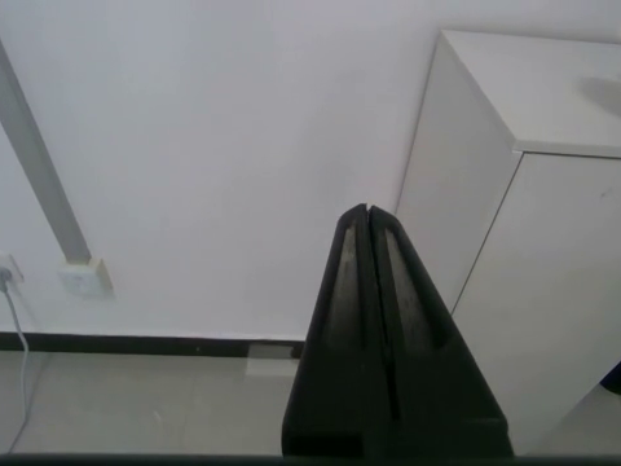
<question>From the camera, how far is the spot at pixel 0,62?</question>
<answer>Approximately 50.3 centimetres.</answer>
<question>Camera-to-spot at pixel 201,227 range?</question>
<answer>Approximately 67.3 centimetres.</answer>
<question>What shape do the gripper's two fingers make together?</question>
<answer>Together they form a tall, tapering wedge that narrows toward the tip.</answer>
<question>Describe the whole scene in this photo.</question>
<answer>A black gripper with two fingers held close together points into a plain indoor space. Behind it are a white wall with a dark baseboard and a pale floor, with a white cabinet-like unit on the right. On the left, a cord hangs from a wall outlet beside a grey strip running down the wall.</answer>
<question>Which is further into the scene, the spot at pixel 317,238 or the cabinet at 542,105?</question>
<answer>The spot at pixel 317,238.</answer>
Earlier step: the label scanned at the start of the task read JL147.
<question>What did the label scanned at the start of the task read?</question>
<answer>JL147</answer>
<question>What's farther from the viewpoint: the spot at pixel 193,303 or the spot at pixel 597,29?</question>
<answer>The spot at pixel 193,303.</answer>
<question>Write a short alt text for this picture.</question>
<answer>A robot gripper's view of a sparse room with pale surfaces.</answer>
